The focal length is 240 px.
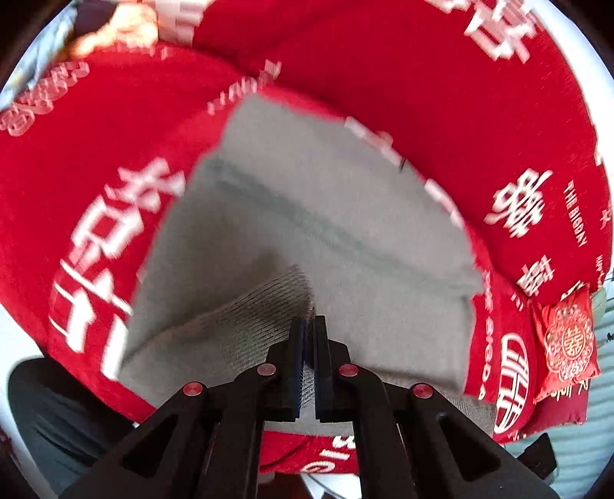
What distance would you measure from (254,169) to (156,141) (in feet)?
0.452

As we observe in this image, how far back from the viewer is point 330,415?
0.206 feet

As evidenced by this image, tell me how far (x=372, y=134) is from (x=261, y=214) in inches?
12.57

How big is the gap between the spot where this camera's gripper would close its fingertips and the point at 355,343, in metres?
0.097

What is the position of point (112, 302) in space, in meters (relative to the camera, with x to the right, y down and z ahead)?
(-0.154, 0.031, 0.137)

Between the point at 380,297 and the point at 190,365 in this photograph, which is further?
the point at 380,297

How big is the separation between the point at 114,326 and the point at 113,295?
24 mm

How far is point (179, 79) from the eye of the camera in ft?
0.775

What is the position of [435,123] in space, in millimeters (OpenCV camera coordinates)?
(219, -242, 318)

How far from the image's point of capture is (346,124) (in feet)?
1.133

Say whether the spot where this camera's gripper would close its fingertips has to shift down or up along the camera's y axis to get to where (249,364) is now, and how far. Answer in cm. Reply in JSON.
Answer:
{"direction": "down", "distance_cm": 2.4}

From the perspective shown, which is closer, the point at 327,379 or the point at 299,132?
the point at 327,379

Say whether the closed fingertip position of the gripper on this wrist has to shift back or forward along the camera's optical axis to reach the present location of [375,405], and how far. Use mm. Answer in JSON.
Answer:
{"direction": "back", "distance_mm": 73}

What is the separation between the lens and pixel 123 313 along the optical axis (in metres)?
0.139

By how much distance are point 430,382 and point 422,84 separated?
43.6 cm

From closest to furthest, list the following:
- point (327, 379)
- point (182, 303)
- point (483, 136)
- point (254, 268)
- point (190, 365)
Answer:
point (327, 379), point (190, 365), point (182, 303), point (254, 268), point (483, 136)

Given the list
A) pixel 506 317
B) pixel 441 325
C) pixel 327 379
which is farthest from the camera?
pixel 506 317

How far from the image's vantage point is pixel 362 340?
0.212 m

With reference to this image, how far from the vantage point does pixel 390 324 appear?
9.12 inches

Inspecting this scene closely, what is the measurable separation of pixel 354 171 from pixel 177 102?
269 millimetres

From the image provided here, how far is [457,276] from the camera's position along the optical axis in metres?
0.289

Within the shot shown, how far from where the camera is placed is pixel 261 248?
195 millimetres

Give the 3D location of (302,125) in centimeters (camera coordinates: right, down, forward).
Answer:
(-1.0, -18.3, 28.0)

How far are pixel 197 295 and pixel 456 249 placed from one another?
362mm

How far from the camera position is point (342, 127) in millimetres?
329

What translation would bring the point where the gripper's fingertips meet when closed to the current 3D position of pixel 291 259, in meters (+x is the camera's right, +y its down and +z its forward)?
(-0.015, -0.037, 0.074)
